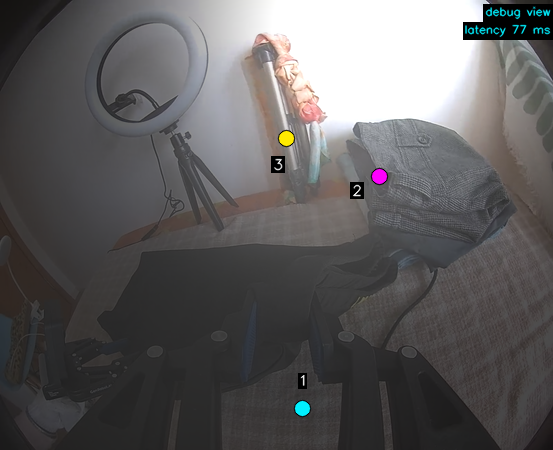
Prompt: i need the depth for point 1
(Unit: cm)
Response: 15.6

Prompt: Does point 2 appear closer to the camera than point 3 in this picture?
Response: Yep

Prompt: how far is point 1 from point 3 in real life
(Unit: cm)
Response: 36.7

